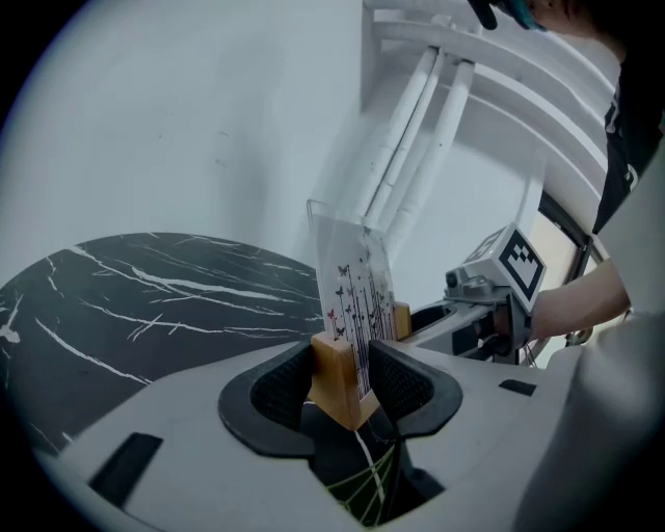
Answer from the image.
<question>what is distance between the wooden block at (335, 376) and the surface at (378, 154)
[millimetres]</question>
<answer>702</answer>
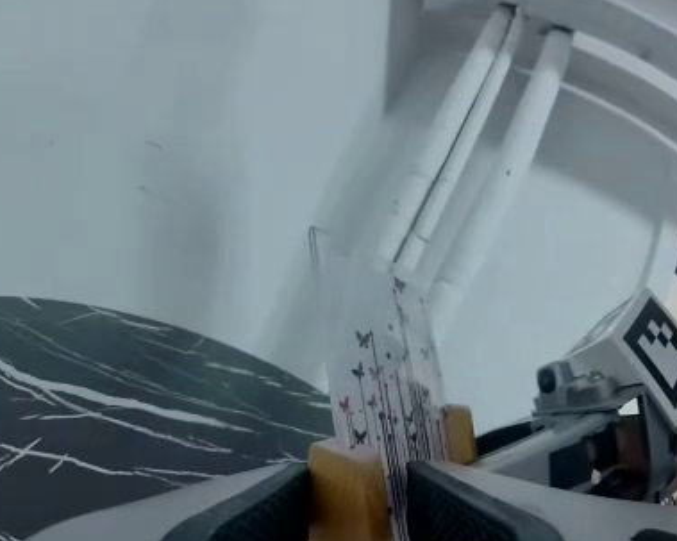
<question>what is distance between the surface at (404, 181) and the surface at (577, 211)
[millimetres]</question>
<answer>566</answer>
